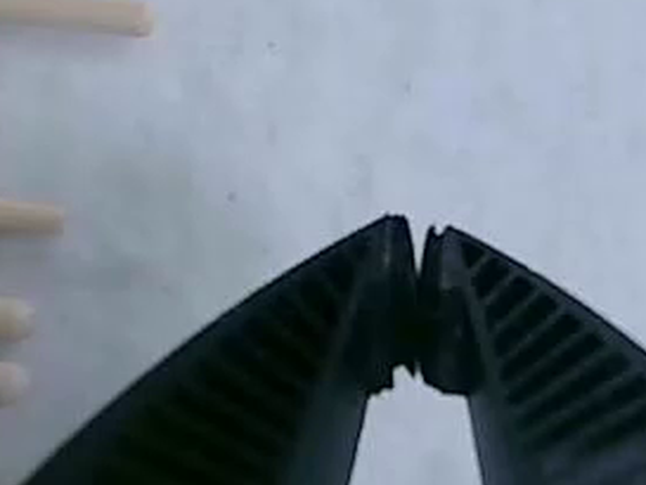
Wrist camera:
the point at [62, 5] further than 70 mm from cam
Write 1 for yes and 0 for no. 1
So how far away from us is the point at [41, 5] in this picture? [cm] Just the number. 16.5
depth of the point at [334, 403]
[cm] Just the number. 10.8
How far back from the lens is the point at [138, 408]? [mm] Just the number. 103
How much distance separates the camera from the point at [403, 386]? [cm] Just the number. 16.6
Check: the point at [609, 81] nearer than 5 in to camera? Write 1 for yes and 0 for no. 0
